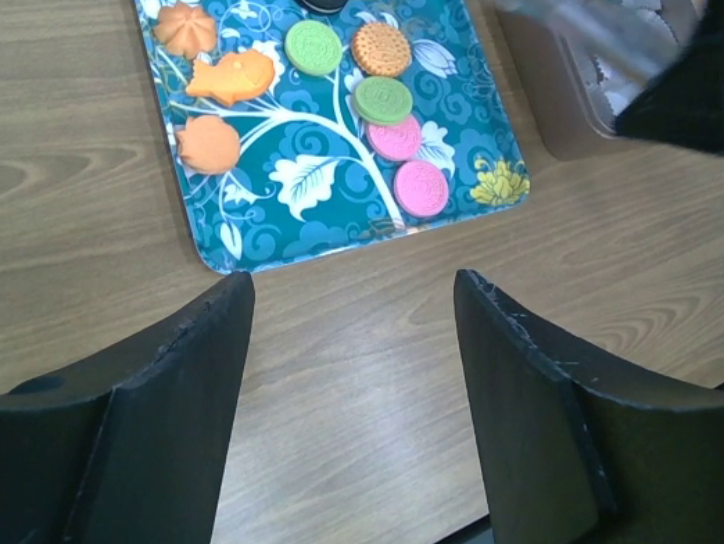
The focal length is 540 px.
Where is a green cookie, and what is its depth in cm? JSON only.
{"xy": [312, 45], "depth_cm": 40.4}
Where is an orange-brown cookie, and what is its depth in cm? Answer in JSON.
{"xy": [240, 77], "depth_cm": 37.0}
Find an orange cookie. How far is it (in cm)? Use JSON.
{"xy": [207, 139], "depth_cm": 34.7}
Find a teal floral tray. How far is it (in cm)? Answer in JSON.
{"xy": [305, 194], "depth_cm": 37.8}
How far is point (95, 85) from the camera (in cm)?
34.9
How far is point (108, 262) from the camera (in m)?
0.324
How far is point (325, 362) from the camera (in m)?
0.355
